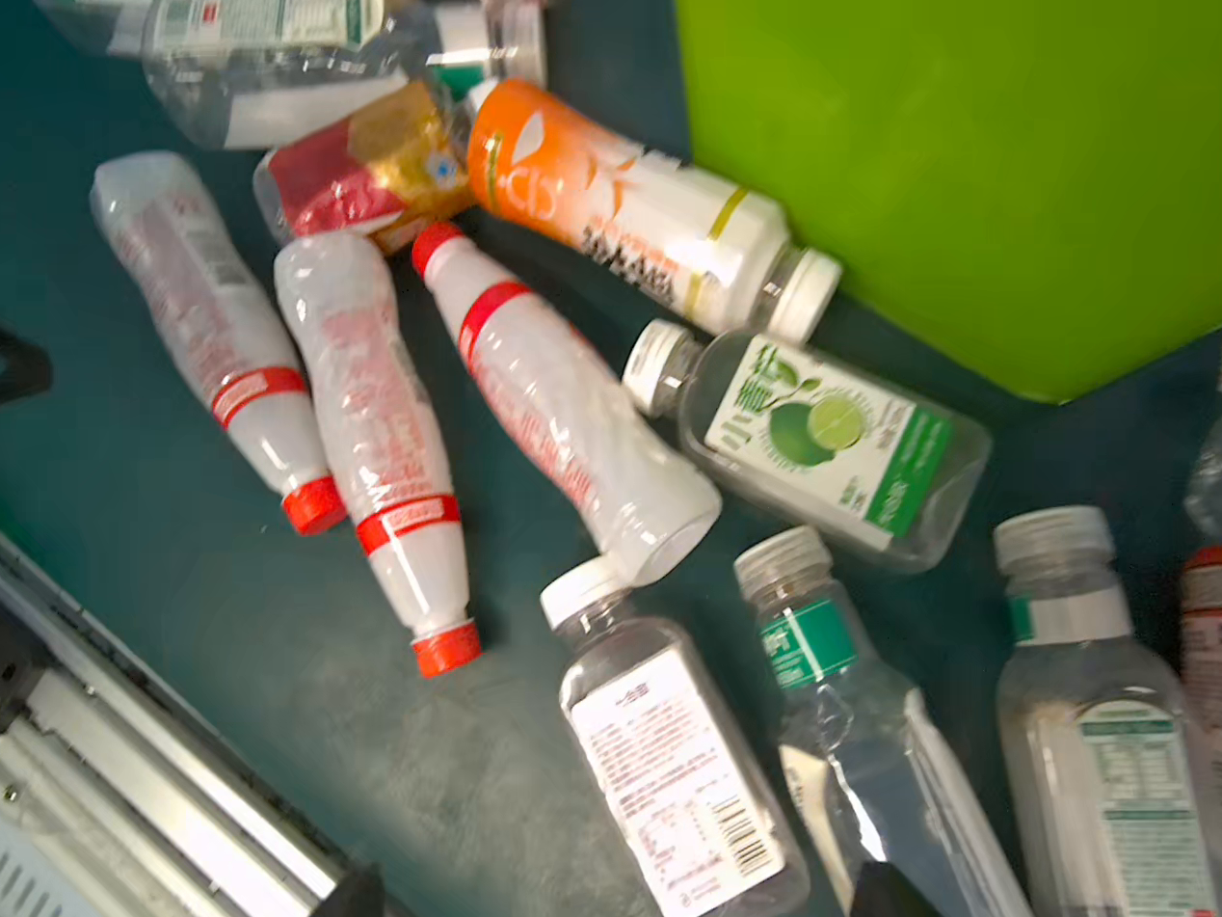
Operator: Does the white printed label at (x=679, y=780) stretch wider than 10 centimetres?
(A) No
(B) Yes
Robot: A
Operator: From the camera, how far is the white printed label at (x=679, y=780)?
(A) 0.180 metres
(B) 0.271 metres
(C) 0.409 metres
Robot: B
